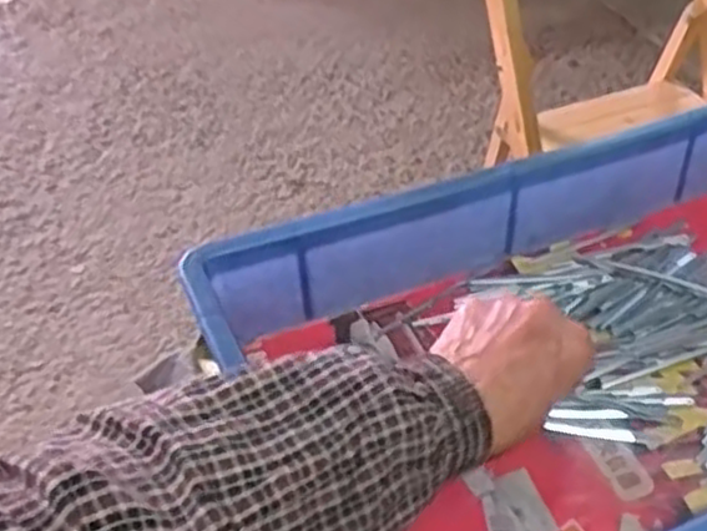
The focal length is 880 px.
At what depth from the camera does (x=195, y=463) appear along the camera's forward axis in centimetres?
32.2

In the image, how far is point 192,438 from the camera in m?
0.332

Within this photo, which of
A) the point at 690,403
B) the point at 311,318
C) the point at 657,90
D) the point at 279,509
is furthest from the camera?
the point at 657,90

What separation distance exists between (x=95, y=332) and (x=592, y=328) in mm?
904

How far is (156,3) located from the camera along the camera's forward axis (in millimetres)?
1798

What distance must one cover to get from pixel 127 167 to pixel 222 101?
236 mm

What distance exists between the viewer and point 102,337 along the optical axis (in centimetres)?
129.4

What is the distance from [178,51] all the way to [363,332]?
1272mm

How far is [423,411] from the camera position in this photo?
0.367 metres

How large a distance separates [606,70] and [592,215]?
48.64 inches

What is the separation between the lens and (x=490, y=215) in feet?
1.882

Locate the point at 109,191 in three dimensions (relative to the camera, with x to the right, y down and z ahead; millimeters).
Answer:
(-382, -113, 1484)

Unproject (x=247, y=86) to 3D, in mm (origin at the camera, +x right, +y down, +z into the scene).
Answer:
(-183, -315, 1658)

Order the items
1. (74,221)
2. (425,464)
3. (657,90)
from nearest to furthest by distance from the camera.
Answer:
(425,464), (657,90), (74,221)

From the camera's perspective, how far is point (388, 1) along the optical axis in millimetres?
1899

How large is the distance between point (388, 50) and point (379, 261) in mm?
1302

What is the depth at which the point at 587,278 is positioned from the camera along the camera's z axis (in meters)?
0.584

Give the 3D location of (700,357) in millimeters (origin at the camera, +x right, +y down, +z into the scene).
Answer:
(219, 57, 533)

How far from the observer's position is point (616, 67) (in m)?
1.755

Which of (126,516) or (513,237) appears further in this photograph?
(513,237)

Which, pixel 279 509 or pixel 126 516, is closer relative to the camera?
pixel 126 516

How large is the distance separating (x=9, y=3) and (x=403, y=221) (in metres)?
1.444

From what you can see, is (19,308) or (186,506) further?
(19,308)
